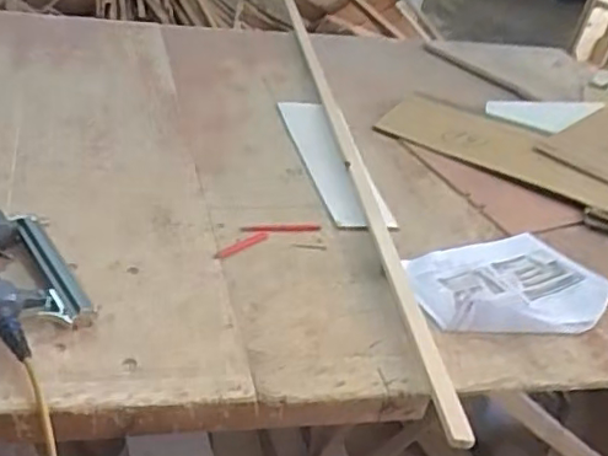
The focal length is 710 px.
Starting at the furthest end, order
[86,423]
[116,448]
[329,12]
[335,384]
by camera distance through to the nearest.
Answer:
1. [329,12]
2. [116,448]
3. [335,384]
4. [86,423]

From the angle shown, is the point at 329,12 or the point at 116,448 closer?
the point at 116,448

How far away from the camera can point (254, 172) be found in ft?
4.263

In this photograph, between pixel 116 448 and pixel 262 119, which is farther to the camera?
pixel 116 448

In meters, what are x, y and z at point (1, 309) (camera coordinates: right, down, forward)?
(-0.357, 0.096, 0.815)

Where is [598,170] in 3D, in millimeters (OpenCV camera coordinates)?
(549, -109, 1372)

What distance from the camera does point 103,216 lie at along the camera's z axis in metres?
1.077

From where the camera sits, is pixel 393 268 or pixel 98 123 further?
pixel 98 123

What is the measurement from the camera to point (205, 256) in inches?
40.66

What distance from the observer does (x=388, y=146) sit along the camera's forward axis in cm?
137.3

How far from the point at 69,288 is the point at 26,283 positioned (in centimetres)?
6.0

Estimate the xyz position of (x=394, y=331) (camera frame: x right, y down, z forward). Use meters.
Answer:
(0.119, 0.136, 0.952)

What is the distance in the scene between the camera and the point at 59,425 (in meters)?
0.768

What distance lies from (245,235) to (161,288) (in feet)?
0.575

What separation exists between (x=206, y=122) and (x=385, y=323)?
2.053 ft

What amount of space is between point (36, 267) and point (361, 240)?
0.490m

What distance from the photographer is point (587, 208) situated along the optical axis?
1258 mm

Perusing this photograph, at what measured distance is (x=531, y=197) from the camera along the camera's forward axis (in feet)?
4.256

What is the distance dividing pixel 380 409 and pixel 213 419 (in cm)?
20.8

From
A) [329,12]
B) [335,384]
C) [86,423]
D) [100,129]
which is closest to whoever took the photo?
[86,423]

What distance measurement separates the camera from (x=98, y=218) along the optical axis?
1067 millimetres

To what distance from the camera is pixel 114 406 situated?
0.778 meters

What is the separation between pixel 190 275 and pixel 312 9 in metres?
1.496
